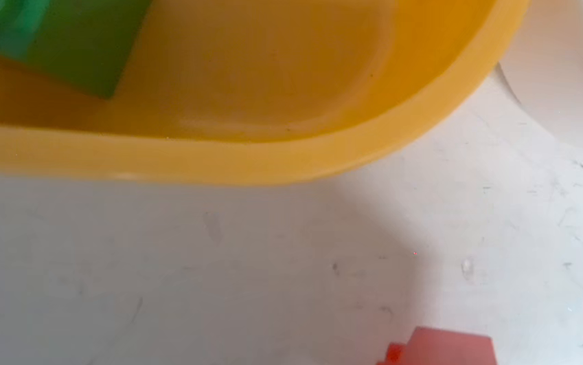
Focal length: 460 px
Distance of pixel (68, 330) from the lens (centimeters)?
13.6 centimeters.
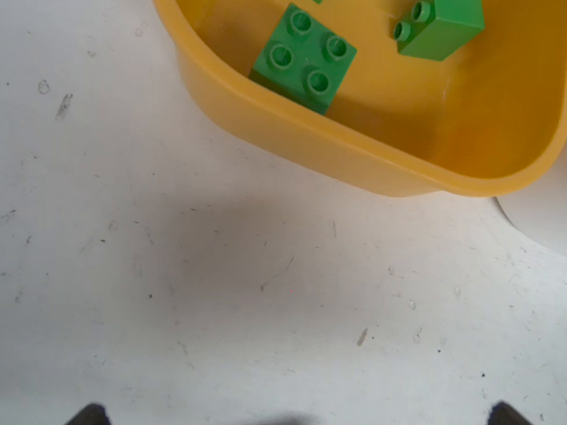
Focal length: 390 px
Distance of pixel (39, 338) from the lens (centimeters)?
14.8 centimeters.
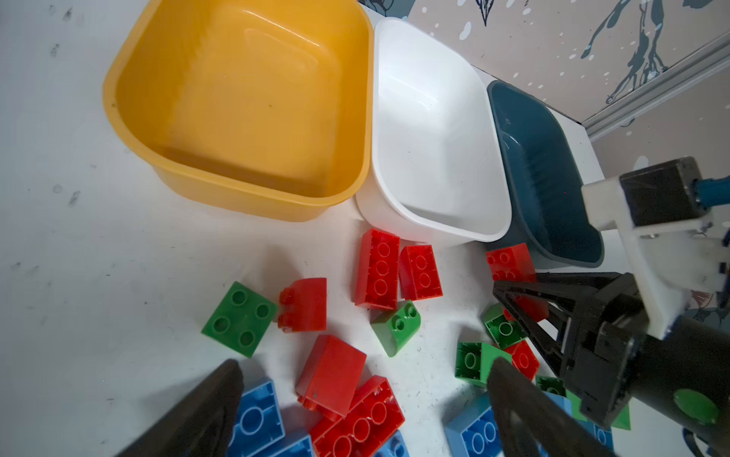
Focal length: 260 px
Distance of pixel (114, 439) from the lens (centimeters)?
14.3 centimeters.
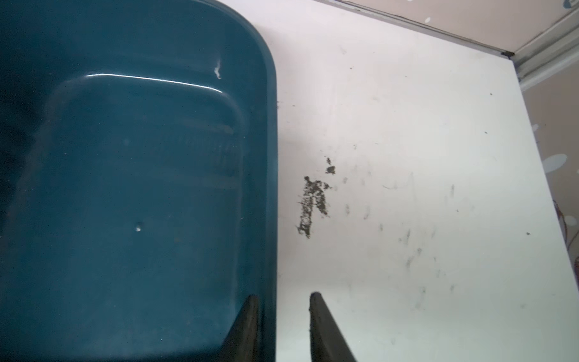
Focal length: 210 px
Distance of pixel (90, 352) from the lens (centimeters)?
12.1 centimeters.
